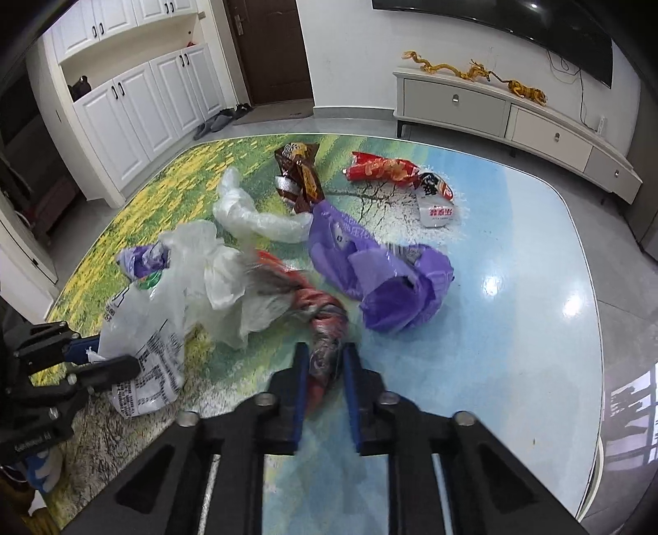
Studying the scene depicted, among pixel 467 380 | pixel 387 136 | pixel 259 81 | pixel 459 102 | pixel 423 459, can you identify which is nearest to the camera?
pixel 423 459

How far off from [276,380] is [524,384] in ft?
0.436

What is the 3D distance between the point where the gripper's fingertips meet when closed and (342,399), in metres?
0.024

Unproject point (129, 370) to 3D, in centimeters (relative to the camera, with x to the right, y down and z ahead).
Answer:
(-11.5, 5.0, 11.1)

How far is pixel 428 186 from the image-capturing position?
7.07 inches

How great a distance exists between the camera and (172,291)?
4.20 inches

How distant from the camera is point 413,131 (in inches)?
48.53

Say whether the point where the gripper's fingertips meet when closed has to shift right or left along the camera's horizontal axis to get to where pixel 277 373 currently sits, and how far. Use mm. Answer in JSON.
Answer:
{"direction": "left", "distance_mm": 20}

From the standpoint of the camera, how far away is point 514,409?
96mm

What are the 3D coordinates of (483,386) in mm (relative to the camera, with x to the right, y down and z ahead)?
(84, 53, 107)

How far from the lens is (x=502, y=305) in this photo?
0.426 feet

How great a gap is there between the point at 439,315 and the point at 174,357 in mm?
155

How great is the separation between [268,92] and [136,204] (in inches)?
95.39

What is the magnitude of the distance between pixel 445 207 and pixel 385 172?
59 millimetres

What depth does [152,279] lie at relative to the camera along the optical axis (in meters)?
0.113

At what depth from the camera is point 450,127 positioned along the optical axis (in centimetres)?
104.7

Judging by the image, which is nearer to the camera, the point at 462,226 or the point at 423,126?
the point at 462,226

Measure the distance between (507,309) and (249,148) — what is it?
0.341 metres

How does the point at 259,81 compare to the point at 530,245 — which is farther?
the point at 259,81

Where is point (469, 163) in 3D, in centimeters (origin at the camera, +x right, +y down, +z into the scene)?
(15.6, -13.2, 21.7)

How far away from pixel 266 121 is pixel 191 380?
2.076 m

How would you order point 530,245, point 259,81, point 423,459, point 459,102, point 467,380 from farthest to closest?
point 259,81 → point 459,102 → point 530,245 → point 467,380 → point 423,459

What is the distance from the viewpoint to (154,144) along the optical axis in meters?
1.414

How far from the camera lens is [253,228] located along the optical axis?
17.4 cm

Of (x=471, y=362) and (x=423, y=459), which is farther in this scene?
(x=471, y=362)

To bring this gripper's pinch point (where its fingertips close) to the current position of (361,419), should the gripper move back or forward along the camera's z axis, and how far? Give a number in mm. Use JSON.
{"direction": "back", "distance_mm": 57}

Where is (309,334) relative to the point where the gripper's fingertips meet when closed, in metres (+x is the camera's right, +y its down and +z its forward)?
(-0.009, -0.010, 0.011)
